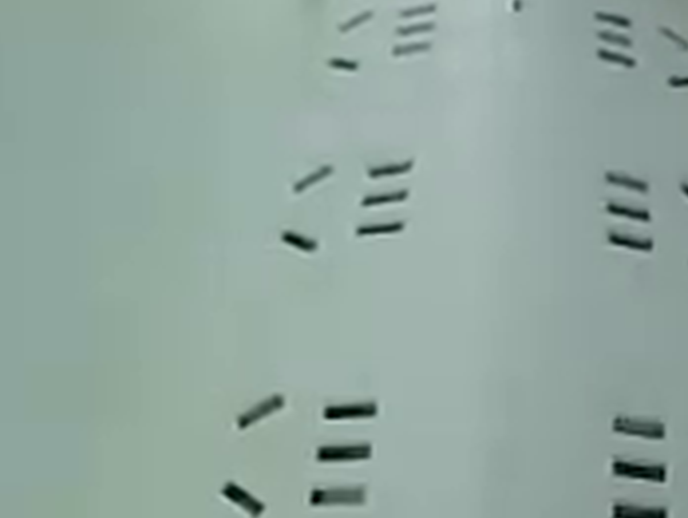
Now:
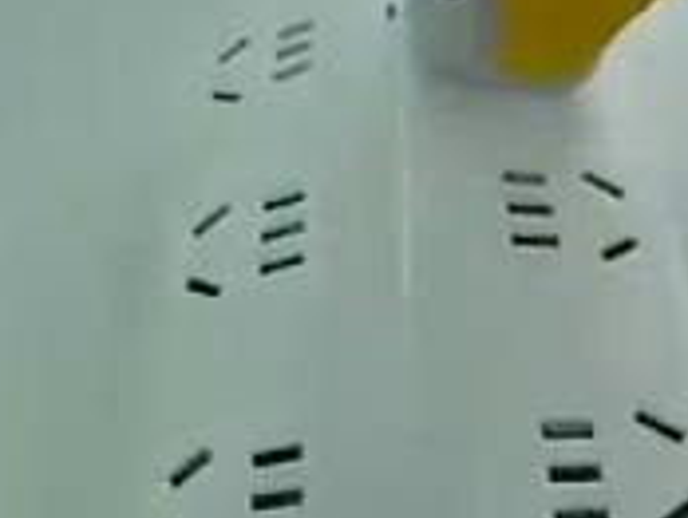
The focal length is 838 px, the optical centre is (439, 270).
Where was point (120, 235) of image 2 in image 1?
out of view
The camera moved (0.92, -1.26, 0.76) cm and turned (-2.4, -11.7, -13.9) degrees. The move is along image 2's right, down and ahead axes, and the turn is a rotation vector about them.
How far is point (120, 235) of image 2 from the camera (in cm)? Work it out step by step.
In image 1: out of view, so can't triangulate
Depth ≈ 17.3 cm
